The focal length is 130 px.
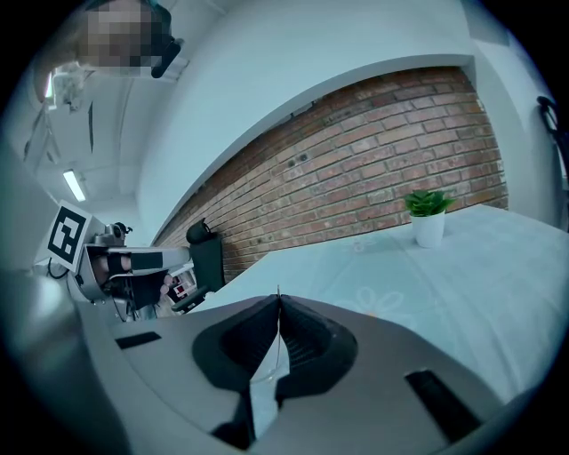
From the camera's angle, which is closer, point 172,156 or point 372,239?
point 372,239

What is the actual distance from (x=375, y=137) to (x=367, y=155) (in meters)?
0.092

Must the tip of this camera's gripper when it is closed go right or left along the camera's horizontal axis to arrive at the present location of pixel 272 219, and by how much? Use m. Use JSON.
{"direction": "left", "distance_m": 0.044}

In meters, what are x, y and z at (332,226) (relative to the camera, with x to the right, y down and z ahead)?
(0.255, -0.028, 0.631)

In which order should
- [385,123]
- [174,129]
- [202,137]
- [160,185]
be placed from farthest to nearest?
1. [160,185]
2. [174,129]
3. [202,137]
4. [385,123]

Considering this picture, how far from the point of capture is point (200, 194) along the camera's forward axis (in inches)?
42.98

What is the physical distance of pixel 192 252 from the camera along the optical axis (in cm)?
108.9

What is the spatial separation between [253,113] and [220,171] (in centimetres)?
50.6

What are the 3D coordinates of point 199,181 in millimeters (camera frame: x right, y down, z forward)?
(-626, -387, 900)

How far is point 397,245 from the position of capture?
354 mm

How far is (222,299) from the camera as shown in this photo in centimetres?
43.9

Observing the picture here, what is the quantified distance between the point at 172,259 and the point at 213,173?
1017 millimetres

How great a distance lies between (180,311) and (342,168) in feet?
3.407

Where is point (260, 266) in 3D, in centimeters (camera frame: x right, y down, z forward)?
(-10.2, 17.5, 66.6)

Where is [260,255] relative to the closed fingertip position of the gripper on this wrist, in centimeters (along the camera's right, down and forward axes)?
(-13.3, 11.2, 81.1)

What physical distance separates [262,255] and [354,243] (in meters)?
0.597

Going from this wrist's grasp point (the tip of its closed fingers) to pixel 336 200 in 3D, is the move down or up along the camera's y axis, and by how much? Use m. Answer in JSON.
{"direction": "up", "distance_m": 0.201}

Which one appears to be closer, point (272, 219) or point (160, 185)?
point (272, 219)

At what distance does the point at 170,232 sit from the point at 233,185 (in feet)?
5.754

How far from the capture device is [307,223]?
69.3 cm

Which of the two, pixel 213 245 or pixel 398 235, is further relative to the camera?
pixel 213 245

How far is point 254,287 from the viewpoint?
462 mm

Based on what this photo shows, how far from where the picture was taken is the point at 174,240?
1.764 m

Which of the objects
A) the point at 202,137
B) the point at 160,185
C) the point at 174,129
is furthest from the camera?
the point at 160,185

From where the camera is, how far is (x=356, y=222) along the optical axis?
571mm

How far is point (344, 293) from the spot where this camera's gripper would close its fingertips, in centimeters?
24.9

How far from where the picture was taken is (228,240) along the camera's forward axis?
3.462 feet
